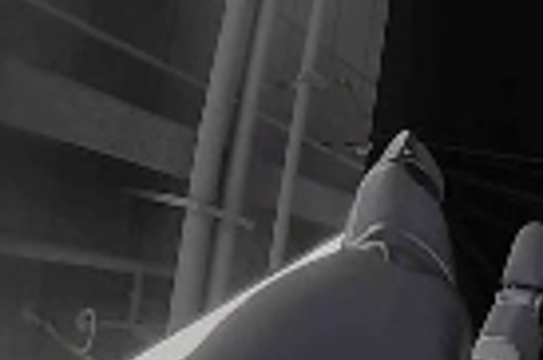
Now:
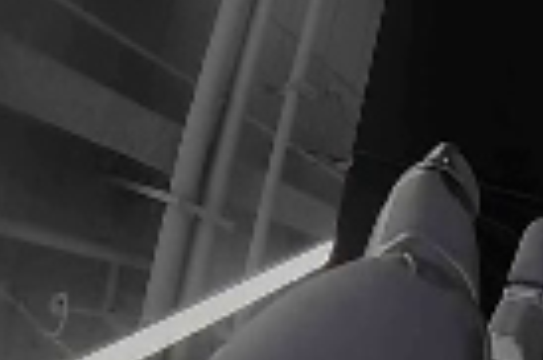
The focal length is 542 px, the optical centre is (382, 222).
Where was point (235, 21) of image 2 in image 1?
[243, 20]
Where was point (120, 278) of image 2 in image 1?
[145, 288]
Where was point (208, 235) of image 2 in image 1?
[229, 237]
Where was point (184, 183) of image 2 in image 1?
[202, 188]
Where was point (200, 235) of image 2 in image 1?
[221, 238]
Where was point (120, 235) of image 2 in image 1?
[142, 245]
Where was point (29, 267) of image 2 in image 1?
[53, 286]
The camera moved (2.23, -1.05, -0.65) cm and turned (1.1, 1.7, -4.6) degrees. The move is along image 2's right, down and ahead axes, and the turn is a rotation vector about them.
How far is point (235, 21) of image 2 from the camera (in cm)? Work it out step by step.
Same point in image 1: (243, 20)
Lens distortion: too large to triangulate
Depth by eye ≈ 227.0 cm
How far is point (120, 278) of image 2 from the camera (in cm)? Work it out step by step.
Same point in image 1: (145, 288)
Lens distortion: too large to triangulate
Depth by eye ≈ 247.6 cm
